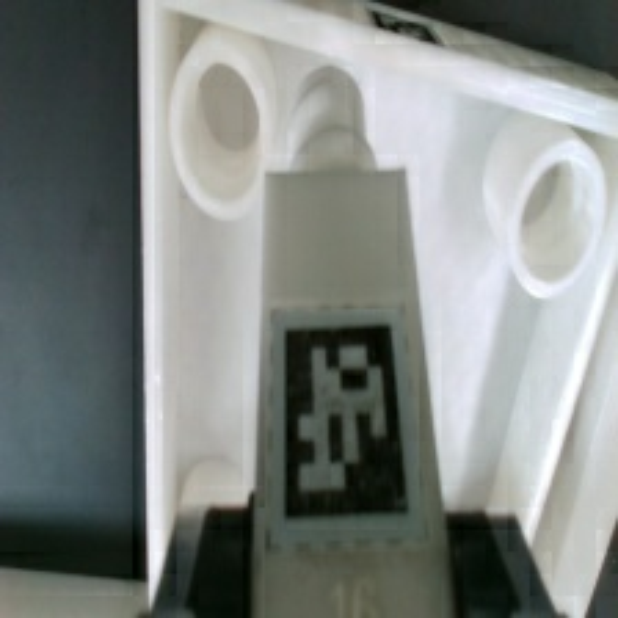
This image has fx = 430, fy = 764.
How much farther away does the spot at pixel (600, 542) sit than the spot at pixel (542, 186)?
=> ~2.6 cm
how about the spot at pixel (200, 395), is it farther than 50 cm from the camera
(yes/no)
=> no
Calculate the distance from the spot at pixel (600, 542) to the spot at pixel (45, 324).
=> ~25.1 cm
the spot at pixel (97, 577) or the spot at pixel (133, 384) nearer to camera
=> the spot at pixel (133, 384)
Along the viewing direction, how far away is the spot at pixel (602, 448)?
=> ~18.0 cm
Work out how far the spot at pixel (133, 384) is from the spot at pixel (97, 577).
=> ~7.7 cm
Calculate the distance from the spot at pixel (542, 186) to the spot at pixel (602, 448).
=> ~6.8 cm
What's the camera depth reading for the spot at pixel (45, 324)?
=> ~19.1 cm
